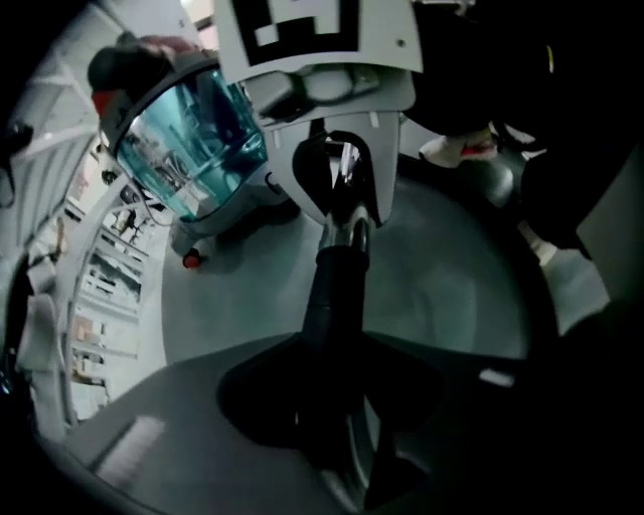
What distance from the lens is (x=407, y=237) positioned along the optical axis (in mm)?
224

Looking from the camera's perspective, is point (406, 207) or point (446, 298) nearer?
point (446, 298)

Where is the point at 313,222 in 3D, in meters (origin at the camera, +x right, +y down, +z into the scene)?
(-0.022, -0.067, 0.288)

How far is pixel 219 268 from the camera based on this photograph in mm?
308

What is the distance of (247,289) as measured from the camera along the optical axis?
262 millimetres

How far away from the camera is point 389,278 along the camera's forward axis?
20.4 centimetres

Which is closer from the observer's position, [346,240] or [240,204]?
[346,240]

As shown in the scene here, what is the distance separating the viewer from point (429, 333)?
0.514 feet

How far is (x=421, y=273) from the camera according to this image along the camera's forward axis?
0.637ft

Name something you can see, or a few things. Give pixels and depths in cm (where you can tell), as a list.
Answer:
- small red button (188, 261): 30.8 cm
- vacuum canister (192, 130)
- grey floor (443, 272): 18.6 cm
- pale shoe (459, 151)

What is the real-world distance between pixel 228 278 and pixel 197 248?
0.661ft

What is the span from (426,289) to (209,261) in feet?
1.49

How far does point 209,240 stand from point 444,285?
529 millimetres

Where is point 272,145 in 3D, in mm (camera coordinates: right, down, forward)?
(-40, -85, 96)

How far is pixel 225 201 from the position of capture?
249 mm

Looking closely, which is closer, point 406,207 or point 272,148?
point 272,148

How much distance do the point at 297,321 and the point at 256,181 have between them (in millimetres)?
247

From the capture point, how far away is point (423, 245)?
0.692 feet
